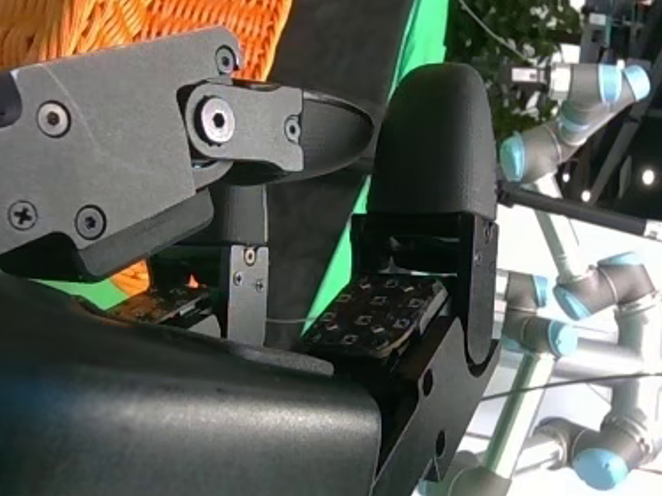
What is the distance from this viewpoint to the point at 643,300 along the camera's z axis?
1.684 m

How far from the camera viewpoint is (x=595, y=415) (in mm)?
1706

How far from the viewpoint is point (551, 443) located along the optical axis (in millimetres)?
1637

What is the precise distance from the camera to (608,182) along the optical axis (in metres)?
4.831

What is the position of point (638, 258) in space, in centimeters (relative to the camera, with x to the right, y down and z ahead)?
(79.6, 2.8, 171.1)

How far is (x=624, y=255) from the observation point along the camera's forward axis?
5.676ft

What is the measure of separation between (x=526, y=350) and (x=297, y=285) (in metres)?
0.758

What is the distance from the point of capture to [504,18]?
14.376 ft

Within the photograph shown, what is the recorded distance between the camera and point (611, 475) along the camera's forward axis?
5.065ft

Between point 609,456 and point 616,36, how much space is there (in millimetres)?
4280

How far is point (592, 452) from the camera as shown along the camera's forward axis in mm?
1577

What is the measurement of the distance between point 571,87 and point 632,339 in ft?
2.435

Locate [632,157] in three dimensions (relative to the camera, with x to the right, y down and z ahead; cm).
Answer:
(220.5, -65.7, 481.8)

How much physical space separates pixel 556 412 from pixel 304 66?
3.805ft

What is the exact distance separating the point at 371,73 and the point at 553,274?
1018 mm

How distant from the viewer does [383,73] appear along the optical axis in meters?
1.030

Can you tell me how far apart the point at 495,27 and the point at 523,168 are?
10.127 feet

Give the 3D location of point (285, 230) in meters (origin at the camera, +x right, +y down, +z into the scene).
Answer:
(-0.060, -0.024, 0.941)
